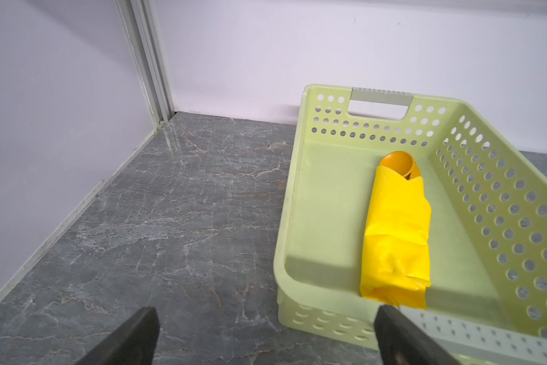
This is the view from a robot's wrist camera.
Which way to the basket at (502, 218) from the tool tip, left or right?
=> right
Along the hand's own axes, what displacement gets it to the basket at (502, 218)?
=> right by 0.233 metres / down by 0.027 metres / forward by 0.117 metres
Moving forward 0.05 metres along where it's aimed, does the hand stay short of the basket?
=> yes
